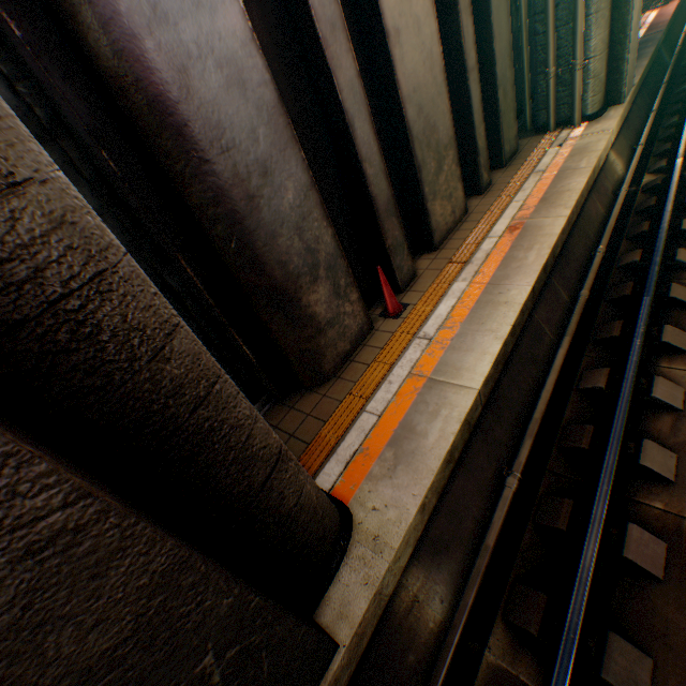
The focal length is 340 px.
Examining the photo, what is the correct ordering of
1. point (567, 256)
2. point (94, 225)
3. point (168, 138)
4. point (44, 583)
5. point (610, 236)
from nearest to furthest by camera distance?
1. point (44, 583)
2. point (94, 225)
3. point (168, 138)
4. point (567, 256)
5. point (610, 236)

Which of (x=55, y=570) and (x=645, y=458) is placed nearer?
(x=55, y=570)

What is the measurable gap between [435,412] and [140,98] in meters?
4.01

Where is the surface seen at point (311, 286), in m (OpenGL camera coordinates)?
(-0.40, 0.71, -4.32)

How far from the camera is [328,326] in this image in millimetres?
4656

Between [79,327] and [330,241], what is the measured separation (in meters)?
3.40

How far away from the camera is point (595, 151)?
7258mm

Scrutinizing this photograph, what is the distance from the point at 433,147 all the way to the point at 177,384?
6.00 metres

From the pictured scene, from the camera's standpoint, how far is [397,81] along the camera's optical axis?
4957mm

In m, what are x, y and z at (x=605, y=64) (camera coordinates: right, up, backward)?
(6.26, 6.65, -8.20)

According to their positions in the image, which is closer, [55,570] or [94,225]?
[55,570]

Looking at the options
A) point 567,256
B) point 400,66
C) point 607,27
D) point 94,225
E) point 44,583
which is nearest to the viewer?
point 44,583

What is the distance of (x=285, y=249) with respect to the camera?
3.94 meters

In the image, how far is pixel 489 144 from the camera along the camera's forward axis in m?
8.20

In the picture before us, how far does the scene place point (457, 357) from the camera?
4340mm

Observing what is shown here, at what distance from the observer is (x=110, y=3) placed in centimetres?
250

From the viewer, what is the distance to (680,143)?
26.1 ft

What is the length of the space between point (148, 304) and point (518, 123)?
41.6 feet

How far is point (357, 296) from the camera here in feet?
16.4

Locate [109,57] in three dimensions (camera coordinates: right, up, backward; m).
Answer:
(-1.81, 2.22, -2.66)

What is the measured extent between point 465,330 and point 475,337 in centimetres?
19

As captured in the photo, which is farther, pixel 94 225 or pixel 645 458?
pixel 645 458

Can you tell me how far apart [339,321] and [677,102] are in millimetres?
13660
